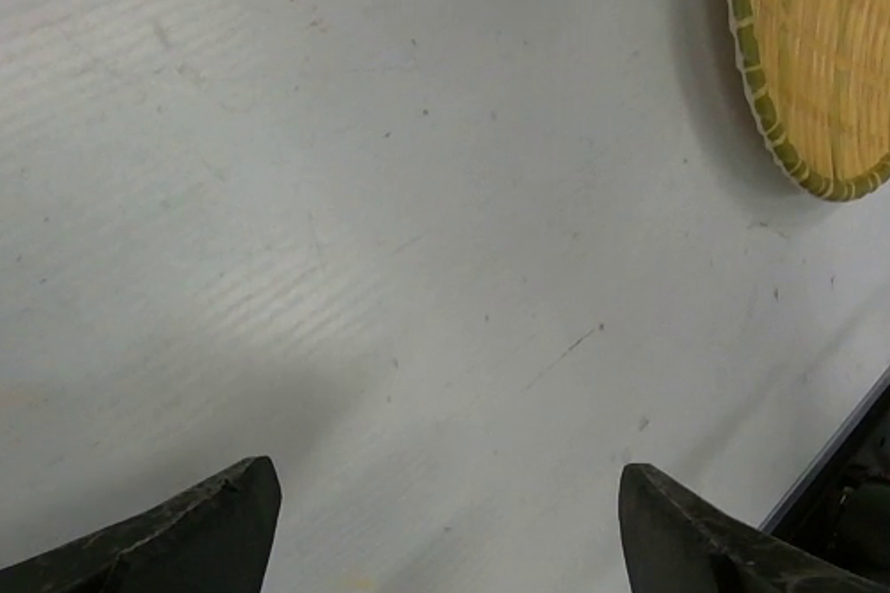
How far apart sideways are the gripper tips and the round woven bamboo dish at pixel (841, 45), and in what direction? right by 162 mm
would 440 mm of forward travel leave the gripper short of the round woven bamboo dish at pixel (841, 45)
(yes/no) no
